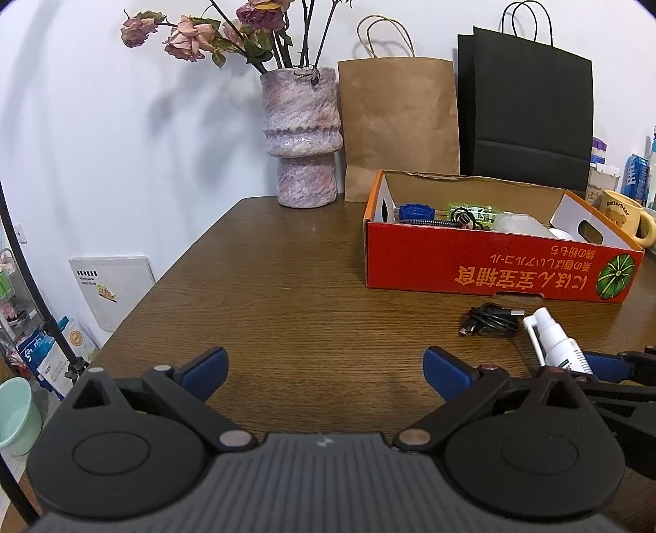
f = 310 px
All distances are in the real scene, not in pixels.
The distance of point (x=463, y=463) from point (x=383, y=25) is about 0.626 m.
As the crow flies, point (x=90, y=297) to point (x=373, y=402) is 1.138 m.
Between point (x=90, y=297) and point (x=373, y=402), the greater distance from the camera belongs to point (x=90, y=297).
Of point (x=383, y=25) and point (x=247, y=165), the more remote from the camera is point (x=247, y=165).
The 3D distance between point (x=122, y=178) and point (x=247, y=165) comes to 0.370 m.
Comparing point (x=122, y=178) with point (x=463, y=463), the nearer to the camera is point (x=463, y=463).
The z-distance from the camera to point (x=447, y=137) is 0.456 m.
